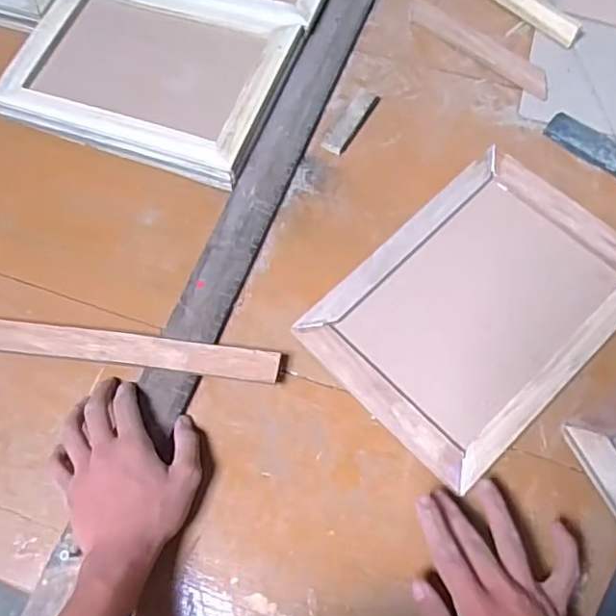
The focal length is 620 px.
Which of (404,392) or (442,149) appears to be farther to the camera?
(442,149)

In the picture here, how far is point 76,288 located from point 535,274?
1.486 feet

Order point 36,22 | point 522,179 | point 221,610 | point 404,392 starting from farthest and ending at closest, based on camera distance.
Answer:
point 36,22, point 522,179, point 404,392, point 221,610

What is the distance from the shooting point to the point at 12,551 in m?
0.531

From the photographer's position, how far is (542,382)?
21.78 inches

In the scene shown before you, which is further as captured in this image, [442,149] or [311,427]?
[442,149]

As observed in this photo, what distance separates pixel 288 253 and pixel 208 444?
20.1cm

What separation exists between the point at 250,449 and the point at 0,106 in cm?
46.7

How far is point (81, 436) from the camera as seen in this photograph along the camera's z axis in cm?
52.4

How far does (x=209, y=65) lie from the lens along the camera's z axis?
2.338 feet

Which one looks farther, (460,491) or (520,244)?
(520,244)

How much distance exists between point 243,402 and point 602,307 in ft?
1.137

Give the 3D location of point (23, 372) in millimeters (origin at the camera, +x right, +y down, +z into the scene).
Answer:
(-269, 61, 586)

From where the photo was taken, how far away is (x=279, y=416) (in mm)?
569

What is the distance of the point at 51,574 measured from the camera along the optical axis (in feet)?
1.662

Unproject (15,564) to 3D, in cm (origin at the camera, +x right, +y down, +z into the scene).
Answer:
(-24.8, 21.8, 52.8)

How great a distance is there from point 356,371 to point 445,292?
0.117 meters

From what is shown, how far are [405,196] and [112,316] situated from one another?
0.324 m

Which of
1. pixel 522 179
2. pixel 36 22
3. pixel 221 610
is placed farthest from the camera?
pixel 36 22

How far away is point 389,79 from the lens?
2.316 ft

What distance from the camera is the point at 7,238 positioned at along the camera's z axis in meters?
0.642

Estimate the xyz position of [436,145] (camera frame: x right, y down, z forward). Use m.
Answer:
(0.139, -0.175, 0.670)

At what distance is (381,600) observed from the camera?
496 millimetres
